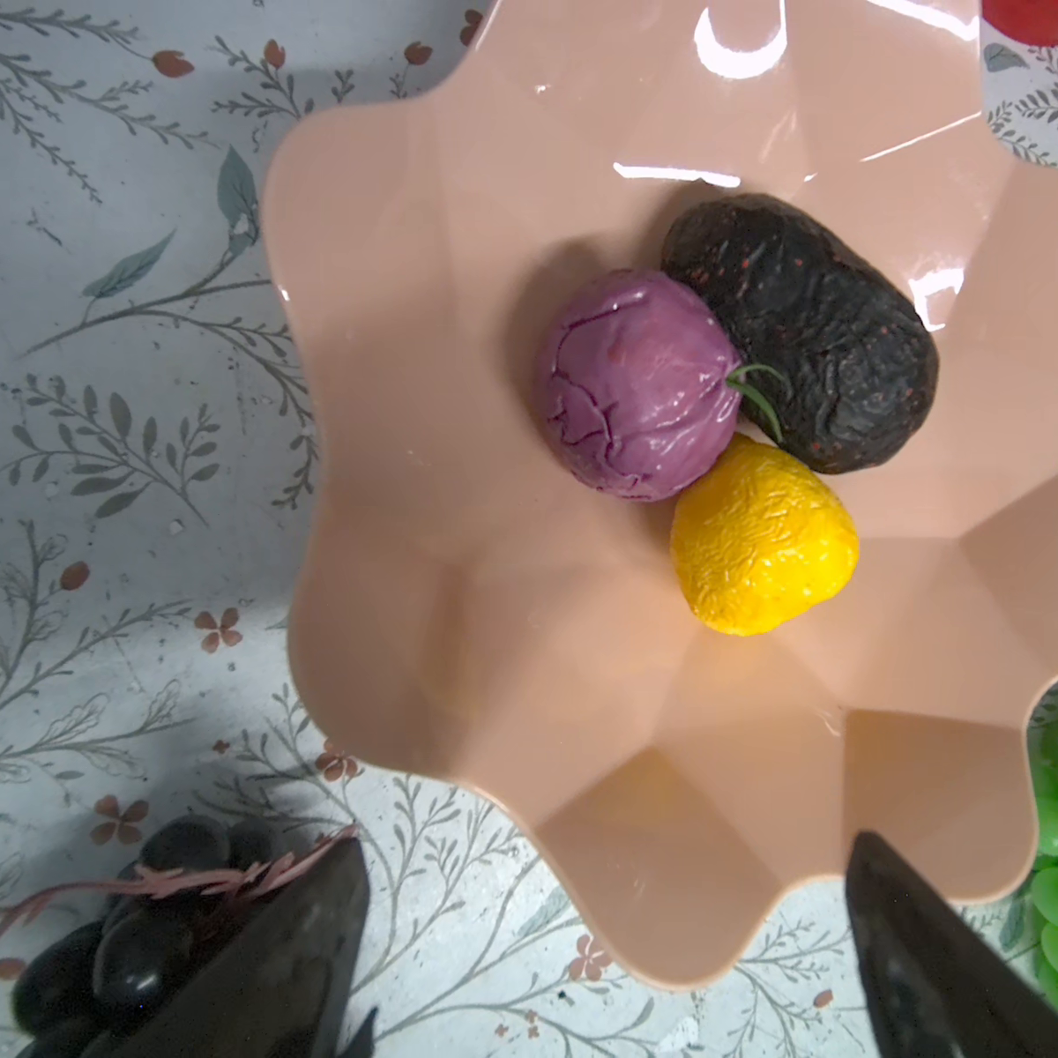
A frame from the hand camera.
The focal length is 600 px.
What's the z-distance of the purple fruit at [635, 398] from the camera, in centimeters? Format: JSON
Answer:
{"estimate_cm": 14.6}
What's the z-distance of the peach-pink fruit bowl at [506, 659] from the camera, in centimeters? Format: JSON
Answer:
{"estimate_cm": 16.1}
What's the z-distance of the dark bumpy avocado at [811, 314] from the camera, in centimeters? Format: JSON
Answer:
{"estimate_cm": 15.8}
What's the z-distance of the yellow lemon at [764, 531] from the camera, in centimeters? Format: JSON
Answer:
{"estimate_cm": 15.7}
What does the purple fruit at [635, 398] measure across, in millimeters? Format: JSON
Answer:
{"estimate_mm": 52}
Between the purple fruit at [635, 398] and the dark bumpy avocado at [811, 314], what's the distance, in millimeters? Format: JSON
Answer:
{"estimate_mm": 55}
